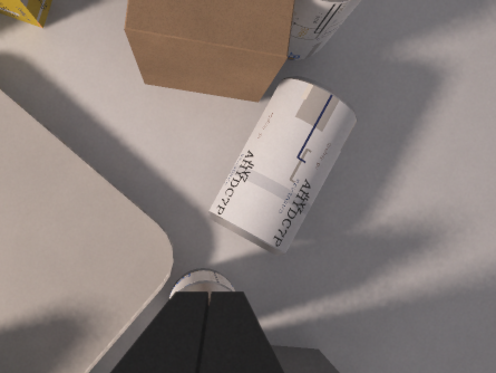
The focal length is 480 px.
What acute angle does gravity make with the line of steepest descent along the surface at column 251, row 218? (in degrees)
79°.
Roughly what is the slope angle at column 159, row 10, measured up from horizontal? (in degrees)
0°.
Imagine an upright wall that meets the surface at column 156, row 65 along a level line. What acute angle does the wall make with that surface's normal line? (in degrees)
90°.
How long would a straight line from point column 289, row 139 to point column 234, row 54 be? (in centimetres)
8 cm.
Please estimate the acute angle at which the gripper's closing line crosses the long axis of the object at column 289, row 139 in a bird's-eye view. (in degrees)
61°.
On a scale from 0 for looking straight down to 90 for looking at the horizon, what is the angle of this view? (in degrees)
7°.
